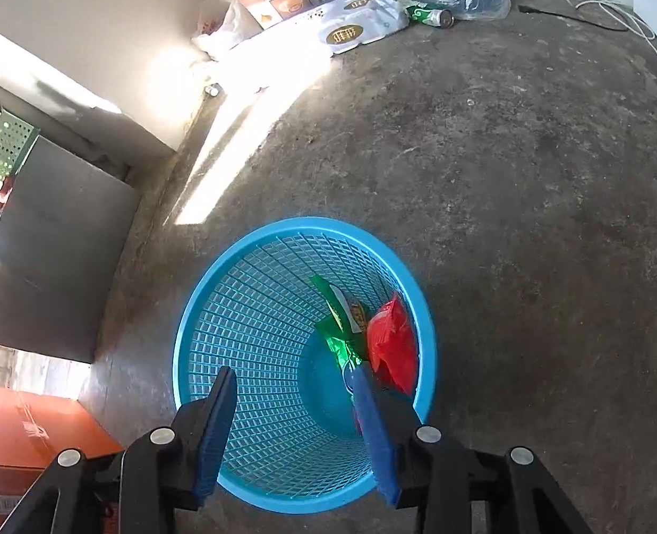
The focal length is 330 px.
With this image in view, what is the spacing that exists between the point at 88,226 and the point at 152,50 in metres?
0.570

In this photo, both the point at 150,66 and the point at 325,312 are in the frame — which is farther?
the point at 150,66

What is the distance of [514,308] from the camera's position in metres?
0.372

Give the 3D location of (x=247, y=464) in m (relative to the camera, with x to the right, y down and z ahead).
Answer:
(-0.073, 0.187, 0.262)

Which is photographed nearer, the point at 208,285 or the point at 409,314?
the point at 409,314

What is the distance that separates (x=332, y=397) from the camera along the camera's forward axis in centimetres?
42.3

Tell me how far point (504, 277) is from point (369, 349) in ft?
0.818

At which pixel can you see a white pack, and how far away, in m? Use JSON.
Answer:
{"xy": [349, 23], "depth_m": 0.632}

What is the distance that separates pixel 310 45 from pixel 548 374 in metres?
0.840

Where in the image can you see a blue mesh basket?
(243,305)

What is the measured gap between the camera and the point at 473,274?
0.411m

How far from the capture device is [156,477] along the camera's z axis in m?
0.052

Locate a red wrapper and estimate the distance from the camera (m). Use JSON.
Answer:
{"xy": [392, 347], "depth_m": 0.233}

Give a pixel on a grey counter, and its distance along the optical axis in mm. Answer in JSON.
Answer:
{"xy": [52, 257], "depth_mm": 629}

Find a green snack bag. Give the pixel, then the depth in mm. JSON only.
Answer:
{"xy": [344, 324], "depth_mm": 284}

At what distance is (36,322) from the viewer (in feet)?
1.933

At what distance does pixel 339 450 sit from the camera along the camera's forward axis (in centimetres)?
32.8

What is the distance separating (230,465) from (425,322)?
0.216 metres

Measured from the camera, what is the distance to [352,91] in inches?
25.01

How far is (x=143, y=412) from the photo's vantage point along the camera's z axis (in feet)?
1.916

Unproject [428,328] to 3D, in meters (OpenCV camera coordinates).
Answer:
(0.067, 0.040, 0.207)

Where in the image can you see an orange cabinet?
(25, 438)
